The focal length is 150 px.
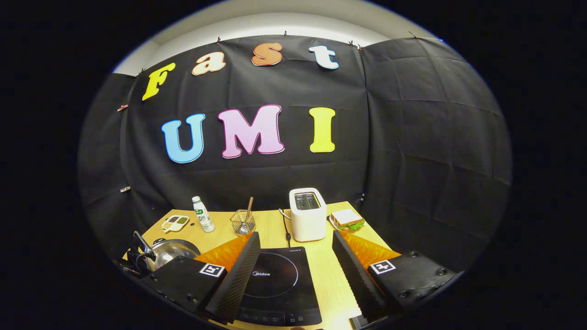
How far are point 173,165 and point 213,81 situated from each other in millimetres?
655

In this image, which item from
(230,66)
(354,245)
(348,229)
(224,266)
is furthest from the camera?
(230,66)

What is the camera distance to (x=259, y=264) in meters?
0.350

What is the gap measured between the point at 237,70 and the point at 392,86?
100.9cm

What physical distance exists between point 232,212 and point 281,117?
693 mm

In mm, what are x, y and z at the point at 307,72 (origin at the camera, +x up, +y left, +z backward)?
(704, -85, -746)

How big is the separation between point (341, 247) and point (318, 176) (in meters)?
0.833

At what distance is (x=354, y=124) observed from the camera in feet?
2.935

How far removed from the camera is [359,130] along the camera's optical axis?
91.2 cm

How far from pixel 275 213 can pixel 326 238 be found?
0.342 metres

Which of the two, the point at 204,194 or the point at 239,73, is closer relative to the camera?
the point at 239,73

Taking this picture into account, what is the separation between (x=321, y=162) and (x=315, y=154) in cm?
7.3

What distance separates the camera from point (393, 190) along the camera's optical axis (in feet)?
2.644

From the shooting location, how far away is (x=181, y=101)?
610mm

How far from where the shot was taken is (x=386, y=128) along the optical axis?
80.0 cm

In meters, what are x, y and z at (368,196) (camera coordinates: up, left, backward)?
(-0.241, -0.563, -1.004)

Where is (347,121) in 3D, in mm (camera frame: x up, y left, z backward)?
(355, -354, -880)

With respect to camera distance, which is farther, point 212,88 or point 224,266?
point 212,88

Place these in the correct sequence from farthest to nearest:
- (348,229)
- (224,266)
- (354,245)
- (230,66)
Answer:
(230,66) > (348,229) > (354,245) > (224,266)

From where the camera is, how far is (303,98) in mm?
788

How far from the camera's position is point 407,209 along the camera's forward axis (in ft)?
2.311

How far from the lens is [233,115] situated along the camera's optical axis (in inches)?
28.60

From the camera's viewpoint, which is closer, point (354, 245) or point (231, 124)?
point (354, 245)
